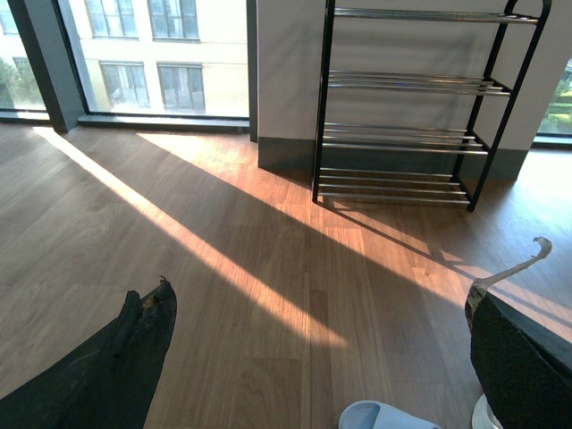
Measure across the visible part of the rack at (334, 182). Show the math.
Physical span: about 51.9 cm
Edge pixels: (320, 94), (513, 105)
Apparent span = sqrt((513 - 320)^2 + (105 - 94)^2) = 193 px
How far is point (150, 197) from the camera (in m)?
1.093
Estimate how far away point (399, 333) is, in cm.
69.6
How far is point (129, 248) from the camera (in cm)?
89.3
